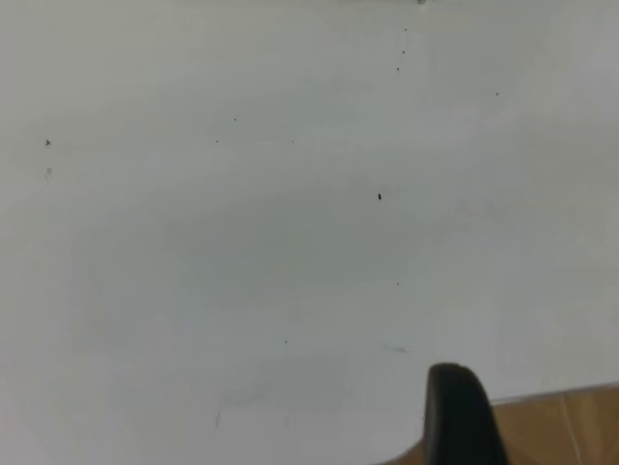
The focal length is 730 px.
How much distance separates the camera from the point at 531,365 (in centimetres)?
41.2

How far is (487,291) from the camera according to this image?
1.408ft

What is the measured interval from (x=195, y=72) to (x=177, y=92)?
0.019m

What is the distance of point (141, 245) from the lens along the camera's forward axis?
0.448 metres

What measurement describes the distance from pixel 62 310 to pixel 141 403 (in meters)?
0.075

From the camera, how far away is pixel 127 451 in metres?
0.401

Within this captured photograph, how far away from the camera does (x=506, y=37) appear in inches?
19.61

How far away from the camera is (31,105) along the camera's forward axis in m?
0.488

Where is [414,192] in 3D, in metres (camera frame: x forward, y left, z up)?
(0.456, -0.066, 0.025)

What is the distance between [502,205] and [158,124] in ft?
0.741

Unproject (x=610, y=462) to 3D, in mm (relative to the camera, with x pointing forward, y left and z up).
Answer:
(1101, -452, -346)

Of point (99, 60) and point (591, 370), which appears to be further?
point (99, 60)

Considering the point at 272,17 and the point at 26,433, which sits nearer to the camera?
the point at 26,433

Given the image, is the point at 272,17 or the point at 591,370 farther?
the point at 272,17

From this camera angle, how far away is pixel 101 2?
1.699 ft

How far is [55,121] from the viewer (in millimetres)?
483

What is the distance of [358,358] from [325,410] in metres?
0.035

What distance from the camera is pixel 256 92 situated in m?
0.487

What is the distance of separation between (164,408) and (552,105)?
307 millimetres

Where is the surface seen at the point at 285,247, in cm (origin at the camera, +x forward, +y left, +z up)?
(44.4, 1.5, -0.9)

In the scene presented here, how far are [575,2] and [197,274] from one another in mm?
317
